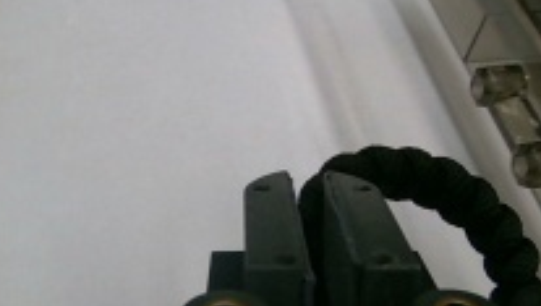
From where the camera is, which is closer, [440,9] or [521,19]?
[521,19]

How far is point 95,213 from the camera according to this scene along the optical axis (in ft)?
0.571

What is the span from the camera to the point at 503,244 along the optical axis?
108 millimetres

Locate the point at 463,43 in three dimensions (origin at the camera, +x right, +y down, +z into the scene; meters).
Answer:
(0.058, -0.033, 0.174)

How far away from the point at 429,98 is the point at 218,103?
79 millimetres

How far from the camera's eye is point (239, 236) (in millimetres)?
173

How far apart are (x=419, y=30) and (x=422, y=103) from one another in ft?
0.135

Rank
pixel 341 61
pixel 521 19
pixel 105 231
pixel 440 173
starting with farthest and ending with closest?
pixel 341 61
pixel 105 231
pixel 521 19
pixel 440 173

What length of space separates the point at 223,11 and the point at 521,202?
135 millimetres

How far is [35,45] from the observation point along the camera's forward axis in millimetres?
215

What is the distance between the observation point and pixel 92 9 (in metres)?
0.230

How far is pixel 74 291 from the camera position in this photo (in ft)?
0.519

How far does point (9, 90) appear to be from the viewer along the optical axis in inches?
7.93

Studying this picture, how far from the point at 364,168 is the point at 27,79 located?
5.68 inches

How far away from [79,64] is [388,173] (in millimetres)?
142

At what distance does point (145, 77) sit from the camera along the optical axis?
210 millimetres

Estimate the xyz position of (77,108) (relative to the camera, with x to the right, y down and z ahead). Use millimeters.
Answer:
(-68, -15, 198)

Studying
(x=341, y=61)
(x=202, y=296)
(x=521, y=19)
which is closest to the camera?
(x=202, y=296)

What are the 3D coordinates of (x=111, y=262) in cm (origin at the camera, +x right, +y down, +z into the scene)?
(-4.7, 3.2, 16.5)

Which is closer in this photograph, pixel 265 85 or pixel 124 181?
pixel 124 181

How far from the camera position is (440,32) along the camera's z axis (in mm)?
238

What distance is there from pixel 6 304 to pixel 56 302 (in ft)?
0.044
